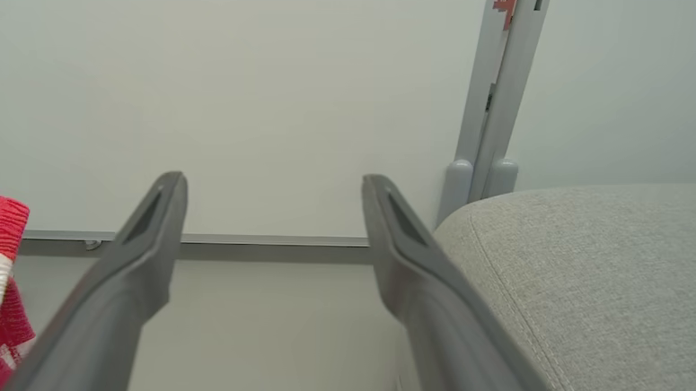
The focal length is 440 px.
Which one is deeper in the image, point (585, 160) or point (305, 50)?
Point (585, 160)
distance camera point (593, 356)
0.289 metres
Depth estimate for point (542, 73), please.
0.629 metres
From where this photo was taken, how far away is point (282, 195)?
0.686 metres
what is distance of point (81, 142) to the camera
0.595 metres
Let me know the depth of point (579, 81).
0.639 metres
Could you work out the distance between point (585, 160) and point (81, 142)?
0.745 metres
